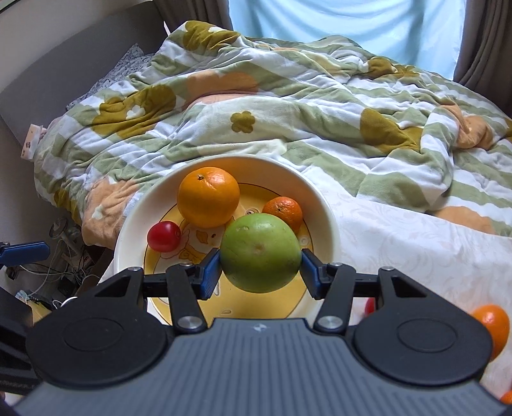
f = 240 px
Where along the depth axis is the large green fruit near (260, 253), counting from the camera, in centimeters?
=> 11
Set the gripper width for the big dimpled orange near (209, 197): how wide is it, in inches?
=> 2
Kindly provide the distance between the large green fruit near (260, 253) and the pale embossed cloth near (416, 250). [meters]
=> 0.17
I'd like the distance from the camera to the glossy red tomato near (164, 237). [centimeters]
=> 20
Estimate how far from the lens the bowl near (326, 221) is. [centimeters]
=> 18
